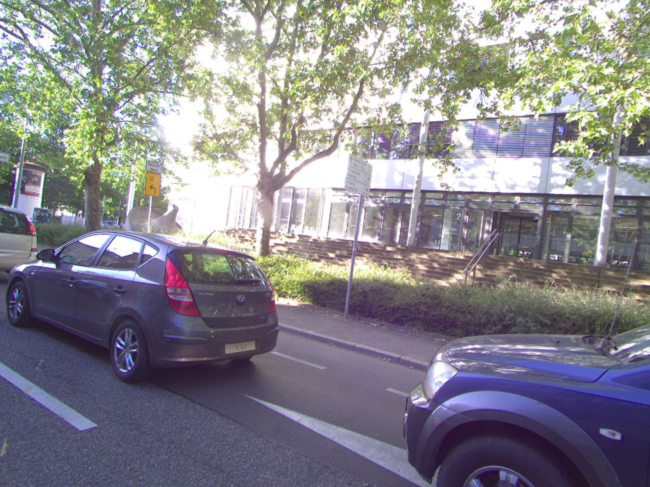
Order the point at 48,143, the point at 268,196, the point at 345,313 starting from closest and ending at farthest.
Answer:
the point at 345,313, the point at 268,196, the point at 48,143

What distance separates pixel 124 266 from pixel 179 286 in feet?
4.02

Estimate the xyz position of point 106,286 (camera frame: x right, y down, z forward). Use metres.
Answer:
(-2.35, 0.45, 4.47)

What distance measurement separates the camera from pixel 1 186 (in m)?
49.5

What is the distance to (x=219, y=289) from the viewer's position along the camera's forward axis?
4273mm

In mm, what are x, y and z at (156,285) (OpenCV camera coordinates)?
(-1655, 400, 4041)

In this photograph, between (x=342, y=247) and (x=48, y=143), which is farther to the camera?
(x=48, y=143)

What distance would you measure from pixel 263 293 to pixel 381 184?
19.7m

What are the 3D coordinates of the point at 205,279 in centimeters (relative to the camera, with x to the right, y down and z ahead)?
(-125, 37, 430)

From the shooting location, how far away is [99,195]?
17.9 metres

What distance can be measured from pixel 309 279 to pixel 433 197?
18608 mm

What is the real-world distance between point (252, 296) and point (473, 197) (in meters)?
23.2

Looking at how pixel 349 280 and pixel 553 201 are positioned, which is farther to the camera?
pixel 553 201

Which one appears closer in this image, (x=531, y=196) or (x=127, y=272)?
(x=127, y=272)

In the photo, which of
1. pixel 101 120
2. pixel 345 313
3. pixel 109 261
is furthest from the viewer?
pixel 101 120

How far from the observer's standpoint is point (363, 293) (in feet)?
31.1

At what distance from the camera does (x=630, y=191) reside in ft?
54.8

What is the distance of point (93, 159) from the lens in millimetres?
17602

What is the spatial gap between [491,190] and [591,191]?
4365 mm

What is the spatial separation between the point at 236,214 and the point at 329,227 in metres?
6.16

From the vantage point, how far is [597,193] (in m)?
17.4

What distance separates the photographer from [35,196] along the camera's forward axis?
84.0 ft

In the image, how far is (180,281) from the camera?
4200 millimetres
